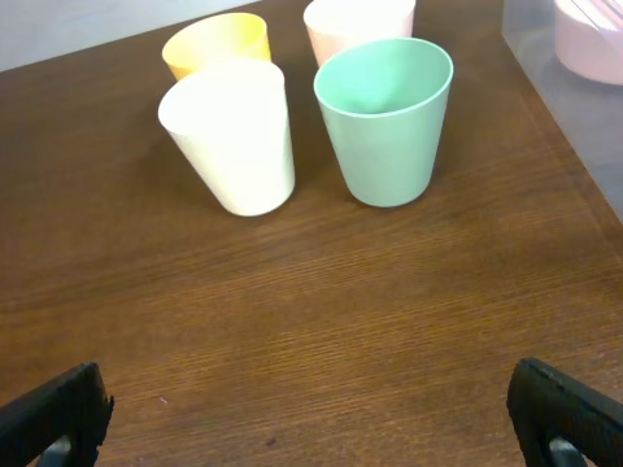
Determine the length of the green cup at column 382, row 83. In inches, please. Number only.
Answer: 3.9
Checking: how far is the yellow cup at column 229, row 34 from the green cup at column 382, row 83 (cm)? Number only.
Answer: 13.6
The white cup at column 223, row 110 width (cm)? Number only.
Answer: 6.7
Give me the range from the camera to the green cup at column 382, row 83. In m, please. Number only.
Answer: 0.272
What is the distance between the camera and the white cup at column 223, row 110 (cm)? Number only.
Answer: 28.1
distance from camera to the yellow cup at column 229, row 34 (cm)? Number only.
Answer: 32.7
